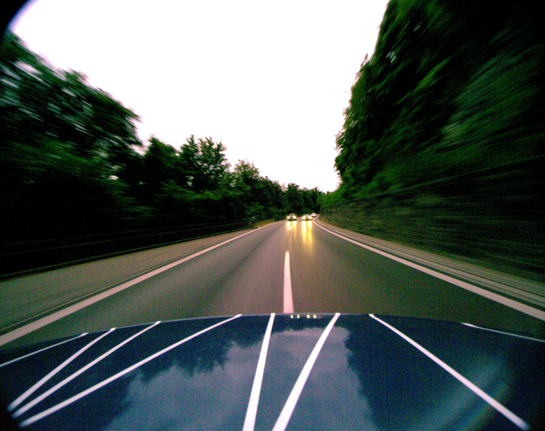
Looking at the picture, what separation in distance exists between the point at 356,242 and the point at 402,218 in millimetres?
2989

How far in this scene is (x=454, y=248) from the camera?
221 inches

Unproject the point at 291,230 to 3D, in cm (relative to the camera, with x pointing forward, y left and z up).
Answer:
(1923, -176, -133)

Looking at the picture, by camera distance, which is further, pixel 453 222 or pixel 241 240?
pixel 241 240

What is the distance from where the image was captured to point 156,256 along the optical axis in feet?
30.6

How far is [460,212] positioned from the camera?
5.50 meters

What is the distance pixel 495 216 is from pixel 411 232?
10.5ft

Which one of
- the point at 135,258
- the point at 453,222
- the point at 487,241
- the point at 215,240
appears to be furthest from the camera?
the point at 215,240

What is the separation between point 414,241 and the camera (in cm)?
752

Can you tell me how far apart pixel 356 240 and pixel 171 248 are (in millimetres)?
11878

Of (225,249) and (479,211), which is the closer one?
(479,211)

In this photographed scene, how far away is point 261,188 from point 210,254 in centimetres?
5106

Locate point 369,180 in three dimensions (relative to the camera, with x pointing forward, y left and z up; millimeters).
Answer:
(26526, -13357, 5109)

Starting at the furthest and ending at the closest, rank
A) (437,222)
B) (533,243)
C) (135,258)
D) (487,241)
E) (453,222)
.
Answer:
(135,258), (437,222), (453,222), (487,241), (533,243)

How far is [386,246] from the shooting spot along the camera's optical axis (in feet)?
30.0

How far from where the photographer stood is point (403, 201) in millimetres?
8260

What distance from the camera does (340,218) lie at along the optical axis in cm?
1911

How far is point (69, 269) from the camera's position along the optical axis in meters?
8.43

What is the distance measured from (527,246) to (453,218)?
1.87 meters

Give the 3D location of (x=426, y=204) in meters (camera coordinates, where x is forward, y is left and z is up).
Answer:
(6.87, -5.50, 0.47)

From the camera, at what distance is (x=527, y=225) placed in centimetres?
399

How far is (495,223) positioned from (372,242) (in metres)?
5.97

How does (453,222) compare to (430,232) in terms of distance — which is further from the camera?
(430,232)
